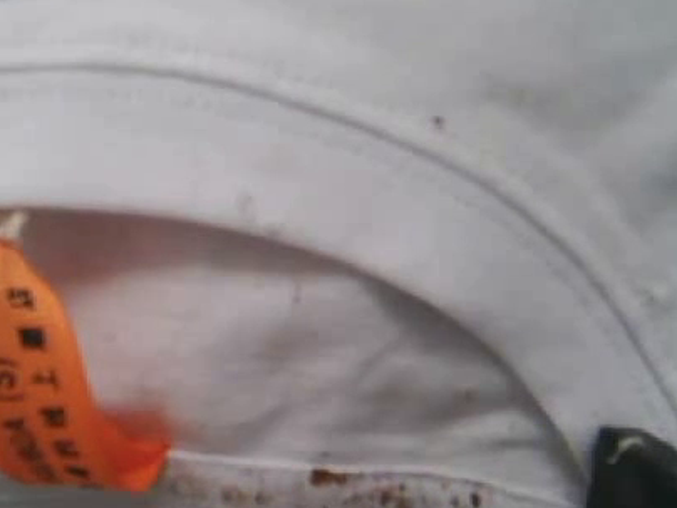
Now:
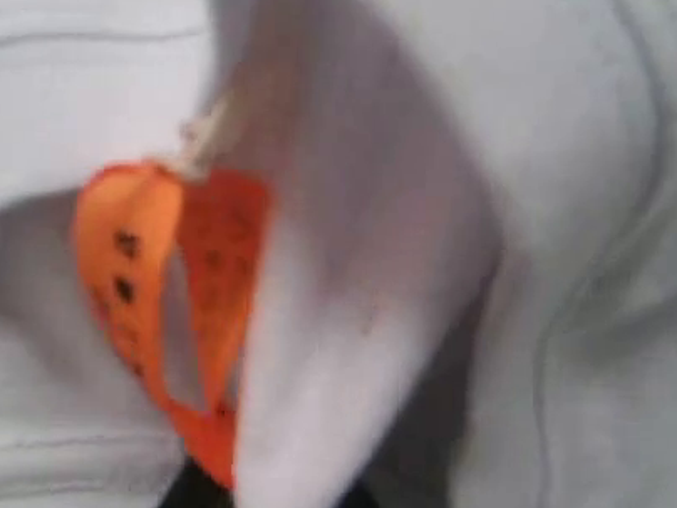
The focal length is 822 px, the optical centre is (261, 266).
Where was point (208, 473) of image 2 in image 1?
on the gripper
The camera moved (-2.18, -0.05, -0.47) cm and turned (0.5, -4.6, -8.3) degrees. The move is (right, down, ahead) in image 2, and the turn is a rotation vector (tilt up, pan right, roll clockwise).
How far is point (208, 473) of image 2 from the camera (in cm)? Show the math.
In image 1: it moves with the camera, so can't triangulate
Depth ≈ 9.9 cm
